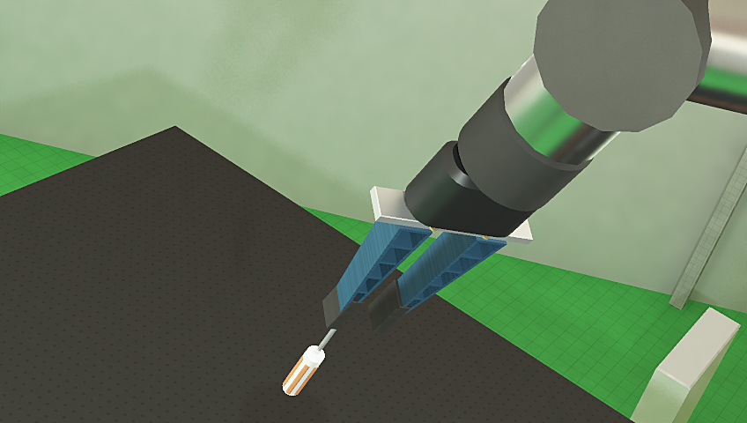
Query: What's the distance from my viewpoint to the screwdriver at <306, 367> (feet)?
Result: 2.4 ft
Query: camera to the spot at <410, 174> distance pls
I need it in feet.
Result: 10.0 ft
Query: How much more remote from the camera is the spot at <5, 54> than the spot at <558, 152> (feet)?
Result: 7.9 ft
